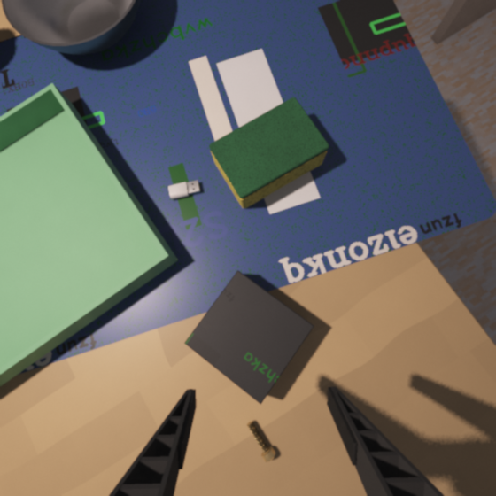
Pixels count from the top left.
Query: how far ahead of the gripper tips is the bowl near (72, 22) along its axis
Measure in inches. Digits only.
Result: 9.9
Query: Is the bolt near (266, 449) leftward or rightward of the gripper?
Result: right
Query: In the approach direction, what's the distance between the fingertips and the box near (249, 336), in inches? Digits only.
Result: 3.8
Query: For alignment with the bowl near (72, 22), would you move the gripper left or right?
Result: left
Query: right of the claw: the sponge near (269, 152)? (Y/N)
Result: Y
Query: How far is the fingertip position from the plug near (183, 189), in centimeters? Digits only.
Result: 21.3
